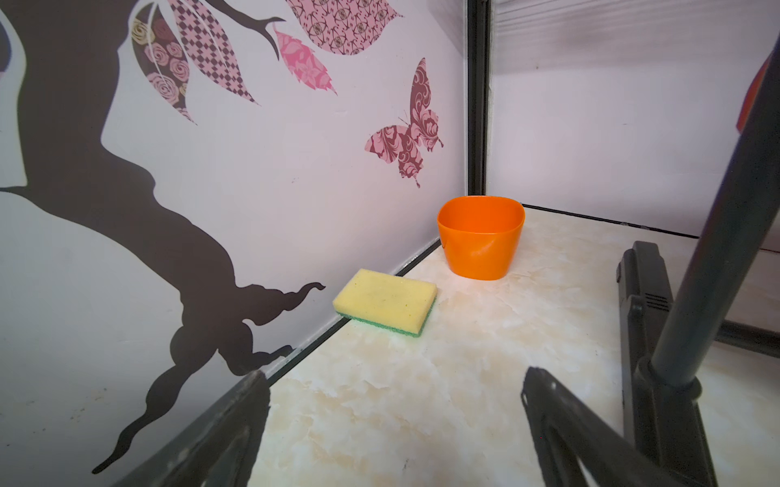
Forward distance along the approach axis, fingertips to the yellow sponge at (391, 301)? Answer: 191 mm
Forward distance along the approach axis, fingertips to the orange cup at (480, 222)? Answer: 323 mm
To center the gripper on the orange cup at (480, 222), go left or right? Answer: right
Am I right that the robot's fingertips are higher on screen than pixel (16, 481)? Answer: yes
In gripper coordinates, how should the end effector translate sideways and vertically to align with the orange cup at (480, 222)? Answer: right by 137 mm, then down by 88 mm
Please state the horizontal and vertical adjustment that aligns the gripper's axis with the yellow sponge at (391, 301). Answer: left by 1 mm, then down by 124 mm
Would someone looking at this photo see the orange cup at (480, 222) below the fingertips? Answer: no
